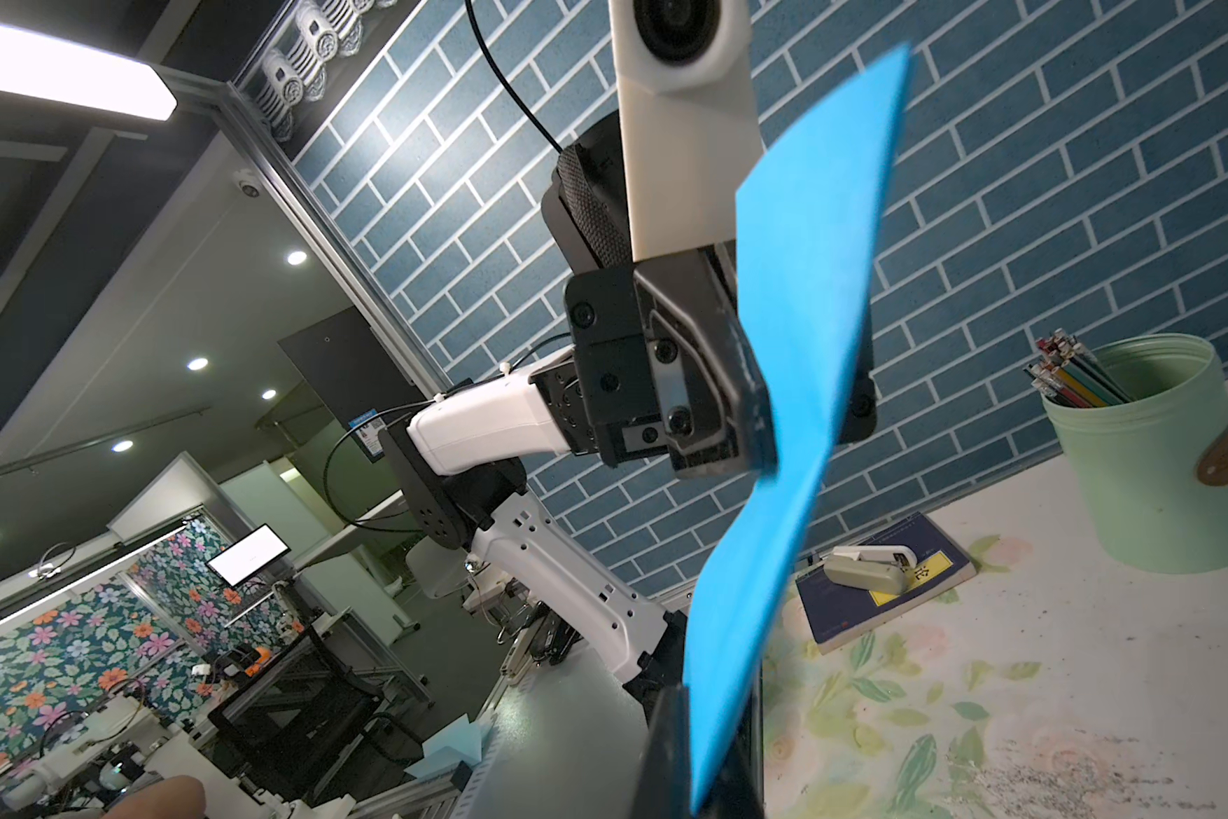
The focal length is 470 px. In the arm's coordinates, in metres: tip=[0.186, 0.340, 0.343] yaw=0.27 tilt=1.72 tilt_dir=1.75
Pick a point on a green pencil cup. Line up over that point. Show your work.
Green pencil cup: pixel (1155, 453)
Going straight down, the gripper lands: below the image
Gap right in the image ≈ 0.288 m
Gap up in the image ≈ 0.262 m
Image right, in the arm's axes = (cos(yaw), sin(yaw)) = (cos(0.27), sin(0.27)) = (0.964, 0.267)
Image up, in the arm's axes = (-sin(yaw), cos(yaw)) = (-0.267, 0.964)
Move = gap right × image right + gap up × image up = 0.288 × (0.964, 0.267) + 0.262 × (-0.267, 0.964) = (0.208, 0.329) m
New position = tip + move = (0.186, 0.340) + (0.208, 0.329) = (0.394, 0.669) m
Length of the move = √(0.208² + 0.329²) = 0.389 m
Already lined up (within 0.02 m)? 0.389 ≥ 0.02, so no
